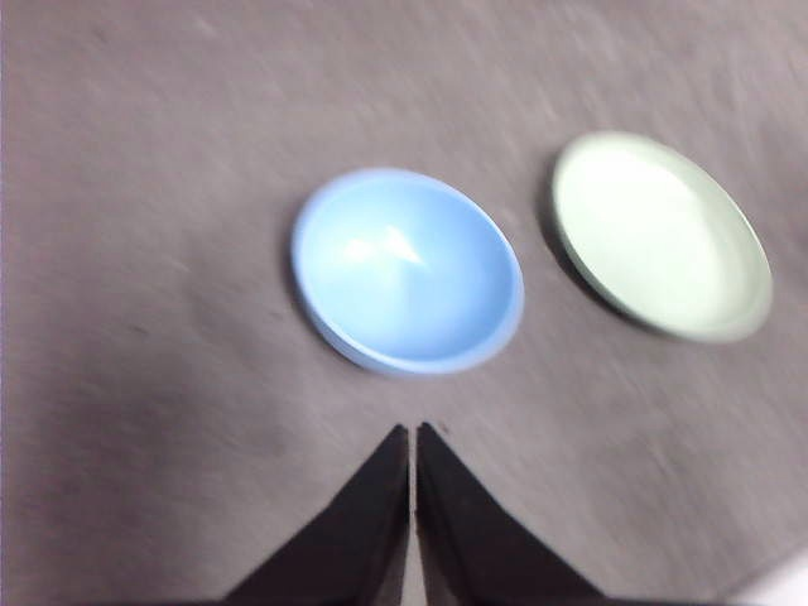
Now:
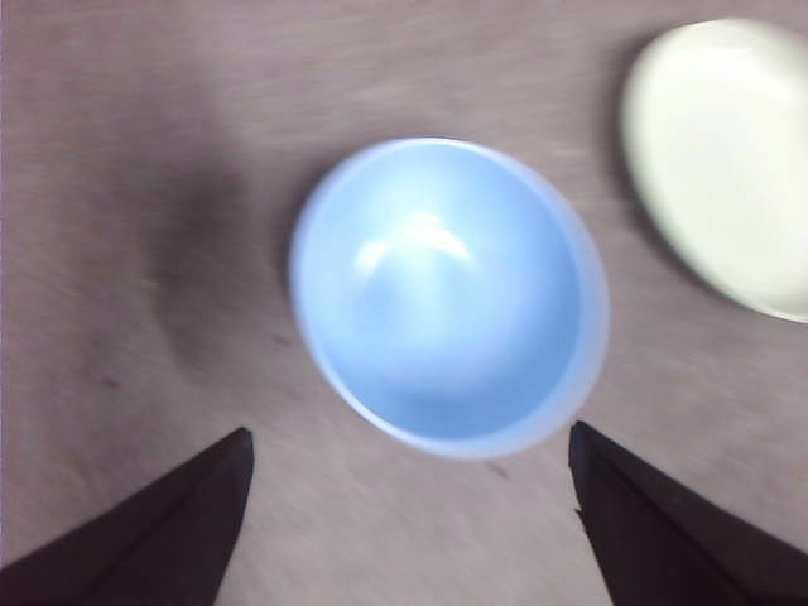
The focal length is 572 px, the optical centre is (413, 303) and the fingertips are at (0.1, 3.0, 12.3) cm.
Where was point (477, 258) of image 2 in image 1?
[432, 268]
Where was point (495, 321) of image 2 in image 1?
[445, 311]
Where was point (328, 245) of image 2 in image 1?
[323, 234]
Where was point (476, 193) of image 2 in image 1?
[436, 220]
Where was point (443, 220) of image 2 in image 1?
[410, 238]
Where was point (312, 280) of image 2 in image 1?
[310, 251]
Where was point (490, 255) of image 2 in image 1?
[442, 266]
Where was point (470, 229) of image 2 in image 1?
[428, 249]
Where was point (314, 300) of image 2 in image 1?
[307, 268]
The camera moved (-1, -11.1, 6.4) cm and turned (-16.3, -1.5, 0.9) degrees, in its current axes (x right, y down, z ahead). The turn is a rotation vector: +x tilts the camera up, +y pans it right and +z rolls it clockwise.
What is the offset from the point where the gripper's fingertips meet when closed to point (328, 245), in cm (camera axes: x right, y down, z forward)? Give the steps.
In image 1: (323, 234)
Lens distortion: small
Corrected for the turn = (323, 234) rotated by (16.3, 1.5, -0.9) degrees = (329, 60)
Parallax in y = 60 - 245 = -185 px
Pixels from centre = 60 - 303 = -243 px
Depth = (focal length * move down - pixels from centre * move ahead) / parallax = (572 * (-11.1) - (-243) * 6.4) / (-185) = (-6349.2 - (-1555.2)) / (-185) = -4794 / (-185) = 25.9 cm
Right of the camera = (x - centre x) * depth / focal length = (328 - 413) * 25.9 / 572 = -3.8 cm
Down from the camera = (y - centre y) * depth / focal length = (245 - 303) * 25.9 / 572 = -2.6 cm
From the fingertips = (right, down, depth) - fingertips = (-3.8, -2.6, 25.9) - (0.1, 3.0, 12.3) = (-3.9, -5.6, 13.6) cm
Would the fingertips close on that exact spot? no
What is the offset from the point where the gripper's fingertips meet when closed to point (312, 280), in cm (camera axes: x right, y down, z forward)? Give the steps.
In image 1: (310, 251)
Lens distortion: small
Corrected for the turn = (310, 251) rotated by (16.3, 1.5, -0.9) degrees = (317, 80)
Parallax in y = 80 - 280 = -200 px
Pixels from centre = 80 - 303 = -223 px
Depth = (focal length * move down - pixels from centre * move ahead) / parallax = (572 * (-11.1) - (-223) * 6.4) / (-200) = (-6349.2 - (-1427.2)) / (-200) = -4922 / (-200) = 24.6 cm
Right of the camera = (x - centre x) * depth / focal length = (312 - 413) * 24.6 / 572 = -4.3 cm
Down from the camera = (y - centre y) * depth / focal length = (280 - 303) * 24.6 / 572 = -1.0 cm
From the fingertips = (right, down, depth) - fingertips = (-4.3, -1.0, 24.6) - (0.1, 3.0, 12.3) = (-4.4, -4.0, 12.3) cm
Would the fingertips close on that exact spot? no
